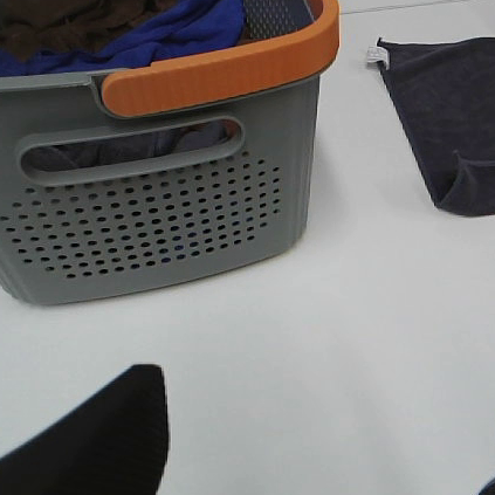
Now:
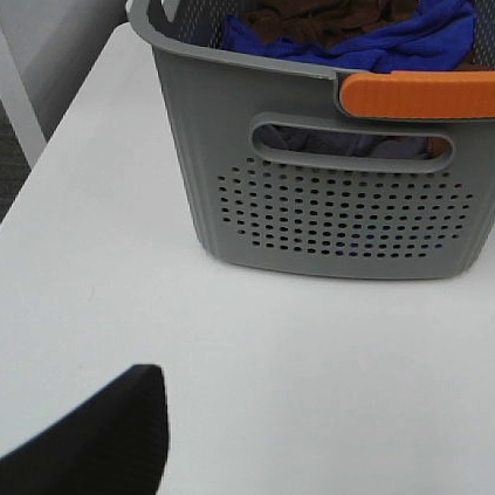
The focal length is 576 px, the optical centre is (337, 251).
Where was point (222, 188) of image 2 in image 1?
[10, 229]
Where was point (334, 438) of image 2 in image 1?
[211, 444]
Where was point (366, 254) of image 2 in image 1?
[194, 253]
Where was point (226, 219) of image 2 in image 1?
[27, 260]
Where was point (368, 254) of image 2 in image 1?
[196, 253]
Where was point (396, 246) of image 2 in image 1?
[221, 236]
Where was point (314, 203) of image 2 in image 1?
[119, 217]
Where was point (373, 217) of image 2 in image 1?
[188, 214]
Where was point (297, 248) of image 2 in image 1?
[119, 268]
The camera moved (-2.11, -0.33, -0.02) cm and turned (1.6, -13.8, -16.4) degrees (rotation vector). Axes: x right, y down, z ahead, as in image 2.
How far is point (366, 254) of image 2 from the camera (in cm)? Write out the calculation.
Match in image 1: (194, 253)
Lens distortion: small
With the camera's turn undone = (194, 253) rotated by (-1.6, 13.8, 16.4) degrees = (337, 249)
Disparity in x = 337 - 366 = -29 px
Pixels from centre = 337 - 337 = 0 px
Depth = (focal length * move right - pixels from centre * move ahead) / disparity = (576 * (-2.11) - 0 * (-0.02)) / (-29) = (-1215.36 - 0) / (-29) = -1215.36 / (-29) = 41.9 cm
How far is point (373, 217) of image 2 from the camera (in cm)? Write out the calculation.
Match in image 1: (188, 214)
Lens distortion: small
With the camera's turn undone = (188, 214) rotated by (-1.6, 13.8, 16.4) degrees = (342, 211)
Disparity in x = 342 - 373 = -31 px
Pixels from centre = 342 - 337 = 5 px
Depth = (focal length * move right - pixels from centre * move ahead) / disparity = (576 * (-2.11) - 5 * (-0.02)) / (-31) = (-1215.36 - (-0.1)) / (-31) = -1215.26 / (-31) = 39.2 cm
